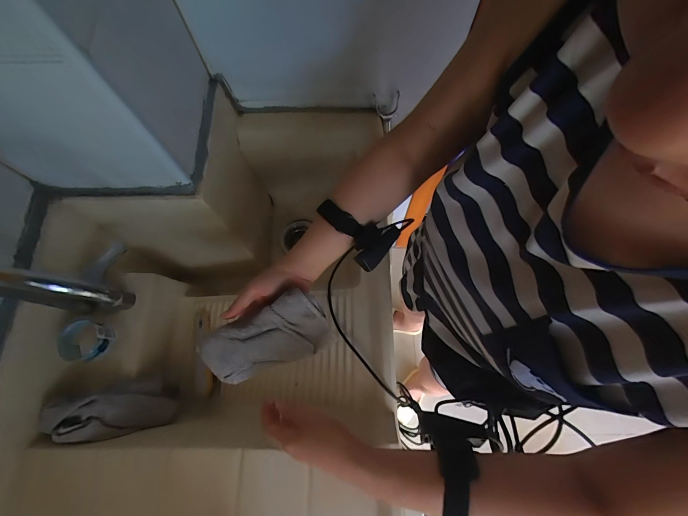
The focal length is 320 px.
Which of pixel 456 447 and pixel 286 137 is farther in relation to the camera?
pixel 286 137

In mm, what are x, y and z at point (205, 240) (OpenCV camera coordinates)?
(-286, -35, 655)

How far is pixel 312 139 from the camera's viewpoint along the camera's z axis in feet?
2.318

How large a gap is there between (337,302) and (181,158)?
546mm

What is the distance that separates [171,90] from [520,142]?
2.311 ft

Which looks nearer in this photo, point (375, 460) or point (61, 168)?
point (375, 460)

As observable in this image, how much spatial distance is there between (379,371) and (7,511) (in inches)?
22.14

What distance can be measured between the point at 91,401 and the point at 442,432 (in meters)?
0.523

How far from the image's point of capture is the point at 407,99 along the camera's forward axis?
67.7 cm

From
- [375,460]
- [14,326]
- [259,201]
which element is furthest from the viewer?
[259,201]

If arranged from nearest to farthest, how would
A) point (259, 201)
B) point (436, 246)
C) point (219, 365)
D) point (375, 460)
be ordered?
point (375, 460)
point (436, 246)
point (219, 365)
point (259, 201)

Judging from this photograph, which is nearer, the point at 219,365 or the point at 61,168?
the point at 219,365

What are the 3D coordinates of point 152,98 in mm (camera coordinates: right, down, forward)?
(-395, -329, 653)

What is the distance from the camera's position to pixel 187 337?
0.658 meters

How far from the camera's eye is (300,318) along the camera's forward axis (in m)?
0.434

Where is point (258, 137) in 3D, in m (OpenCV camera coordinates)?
(-0.186, -0.262, 0.688)

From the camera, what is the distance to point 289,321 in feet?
1.421

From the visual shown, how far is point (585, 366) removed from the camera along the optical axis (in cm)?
24.6

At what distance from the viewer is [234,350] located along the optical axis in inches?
16.21

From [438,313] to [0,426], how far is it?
64.7 centimetres

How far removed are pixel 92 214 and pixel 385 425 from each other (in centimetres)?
63.6

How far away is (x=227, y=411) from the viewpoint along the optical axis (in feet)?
1.835

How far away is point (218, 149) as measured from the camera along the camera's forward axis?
0.666 m
